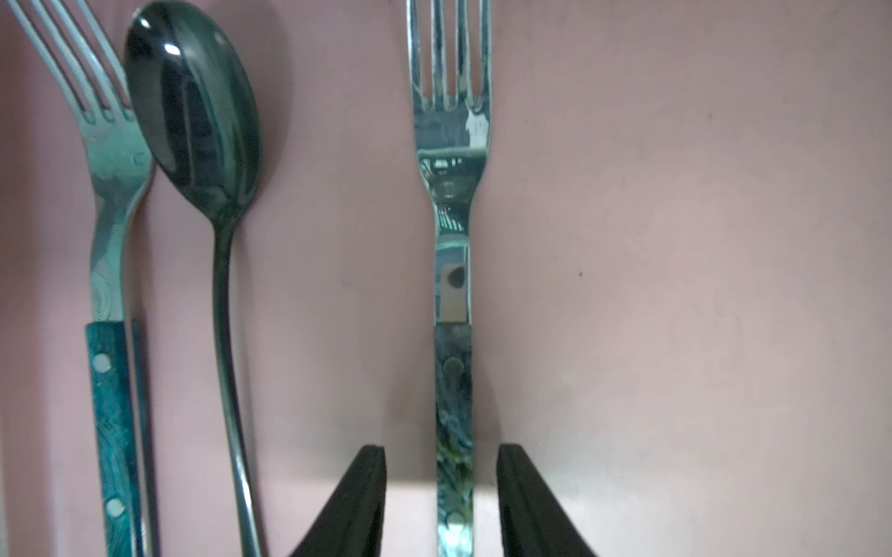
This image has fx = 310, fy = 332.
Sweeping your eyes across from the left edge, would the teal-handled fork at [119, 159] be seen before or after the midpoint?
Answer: before
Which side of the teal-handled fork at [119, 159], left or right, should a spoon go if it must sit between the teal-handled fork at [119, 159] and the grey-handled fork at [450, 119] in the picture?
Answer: right
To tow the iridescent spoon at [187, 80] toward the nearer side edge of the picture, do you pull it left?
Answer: yes
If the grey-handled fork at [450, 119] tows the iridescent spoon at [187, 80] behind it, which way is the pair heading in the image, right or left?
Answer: right
